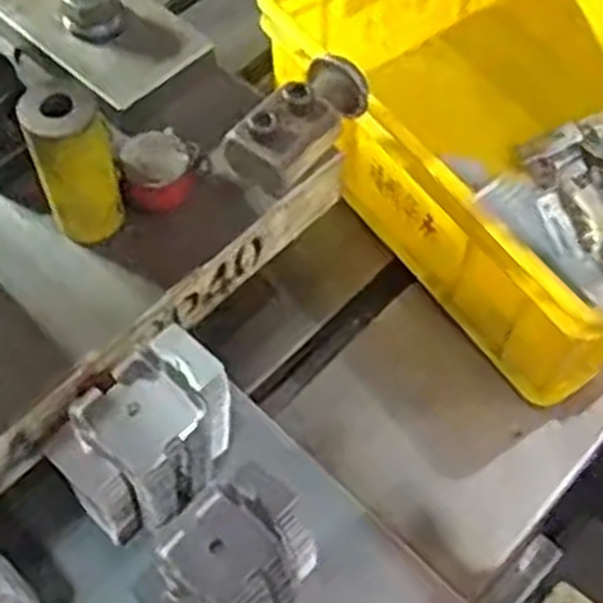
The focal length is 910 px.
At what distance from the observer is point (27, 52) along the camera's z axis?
601mm

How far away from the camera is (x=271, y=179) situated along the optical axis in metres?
0.530

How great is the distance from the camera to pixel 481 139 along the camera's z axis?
29.66 inches

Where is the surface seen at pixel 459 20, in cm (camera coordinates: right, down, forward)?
(14.1, -25.2, 80.4)

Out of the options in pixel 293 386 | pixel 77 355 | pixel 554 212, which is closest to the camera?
pixel 77 355

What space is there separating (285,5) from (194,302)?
239mm

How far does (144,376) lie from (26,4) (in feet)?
0.932

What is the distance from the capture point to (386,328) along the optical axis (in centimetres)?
65.3

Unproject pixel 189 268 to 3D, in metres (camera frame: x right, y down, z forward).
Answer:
(-0.066, -0.020, 0.534)

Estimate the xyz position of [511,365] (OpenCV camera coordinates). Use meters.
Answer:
(0.143, 0.043, 0.628)

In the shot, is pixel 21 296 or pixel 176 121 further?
pixel 176 121

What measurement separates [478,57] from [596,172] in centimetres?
17.4

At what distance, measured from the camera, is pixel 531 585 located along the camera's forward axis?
54.7 centimetres

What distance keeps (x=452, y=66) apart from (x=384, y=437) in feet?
1.152

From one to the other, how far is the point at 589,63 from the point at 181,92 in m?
0.386

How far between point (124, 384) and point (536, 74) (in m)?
0.501

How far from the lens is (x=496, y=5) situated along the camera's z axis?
0.791 metres

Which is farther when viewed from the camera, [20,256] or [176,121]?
[176,121]

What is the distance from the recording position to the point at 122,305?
503mm

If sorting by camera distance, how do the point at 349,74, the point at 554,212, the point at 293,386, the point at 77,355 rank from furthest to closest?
the point at 293,386 → the point at 554,212 → the point at 349,74 → the point at 77,355

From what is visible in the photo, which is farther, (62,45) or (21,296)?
(62,45)

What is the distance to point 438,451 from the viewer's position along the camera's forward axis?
0.601 meters

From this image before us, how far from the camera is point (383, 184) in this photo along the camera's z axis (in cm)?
64.8
